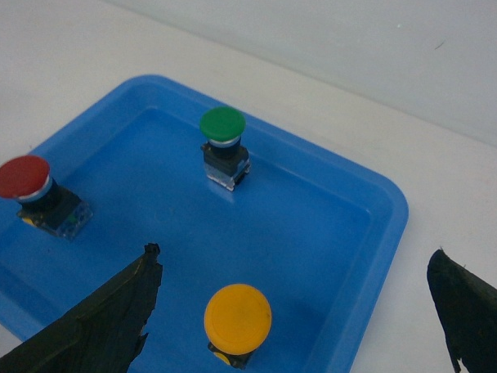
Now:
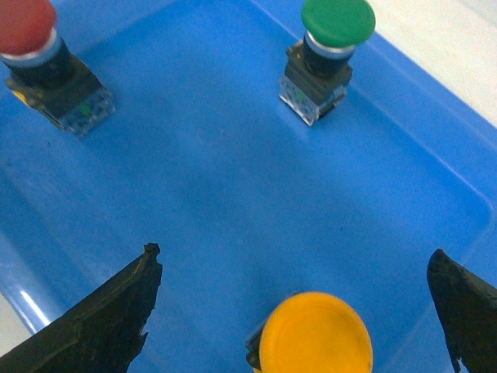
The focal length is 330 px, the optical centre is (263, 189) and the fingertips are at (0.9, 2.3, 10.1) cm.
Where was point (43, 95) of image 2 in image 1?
[43, 216]
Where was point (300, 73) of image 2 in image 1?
[213, 159]
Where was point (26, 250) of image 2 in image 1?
[46, 324]
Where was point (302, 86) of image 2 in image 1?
[217, 167]
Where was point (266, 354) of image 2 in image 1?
[208, 324]
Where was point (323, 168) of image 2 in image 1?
[248, 217]
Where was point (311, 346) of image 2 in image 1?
[232, 313]
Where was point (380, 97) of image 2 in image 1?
[276, 159]
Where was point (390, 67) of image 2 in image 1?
[275, 139]
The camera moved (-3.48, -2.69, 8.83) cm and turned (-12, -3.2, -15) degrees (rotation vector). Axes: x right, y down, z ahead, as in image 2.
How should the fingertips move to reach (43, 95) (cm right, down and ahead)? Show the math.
In image 1: (43, 216)
Lens distortion: small
Without the rotation = (43, 216) rotated by (12, 3.2, 15) degrees = (73, 93)
Shift in x = 73 - 43 = 30 px
Pixels from centre = 73 - 263 = -190 px
Depth = (focal length * move right - pixels from centre * move ahead) / shift = (330 * (-3.48) - (-190) * 8.83) / 30 = (-1148.4 - (-1677.7)) / 30 = 529.3 / 30 = 17.6 cm
Right of the camera = (x - centre x) * depth / focal length = (43 - 263) * 17.6 / 330 = -11.7 cm
Down from the camera = (y - centre y) * depth / focal length = (95 - 189) * 17.6 / 330 = -5.0 cm
Offset = (right, down, depth) - fingertips = (-11.7, -5.0, 17.6) - (0.9, 2.3, 10.1) = (-12.6, -7.3, 7.5) cm
Would closing now pinch that exact spot? no
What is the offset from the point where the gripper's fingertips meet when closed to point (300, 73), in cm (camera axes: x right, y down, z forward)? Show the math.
In image 1: (213, 159)
Lens distortion: small
Without the rotation = (213, 159) rotated by (12, 3.2, 15) degrees = (249, 78)
Shift in x = 249 - 300 = -51 px
Pixels from centre = 249 - 263 = -14 px
Depth = (focal length * move right - pixels from centre * move ahead) / shift = (330 * (-3.48) - (-14) * 8.83) / (-51) = (-1148.4 - (-123.62)) / (-51) = -1024.78 / (-51) = 20.1 cm
Right of the camera = (x - centre x) * depth / focal length = (300 - 263) * 20.1 / 330 = 2.3 cm
Down from the camera = (y - centre y) * depth / focal length = (73 - 189) * 20.1 / 330 = -7.1 cm
Offset = (right, down, depth) - fingertips = (2.3, -7.1, 20.1) - (0.9, 2.3, 10.1) = (1.4, -9.4, 10.0) cm
Would closing now pinch that exact spot? no
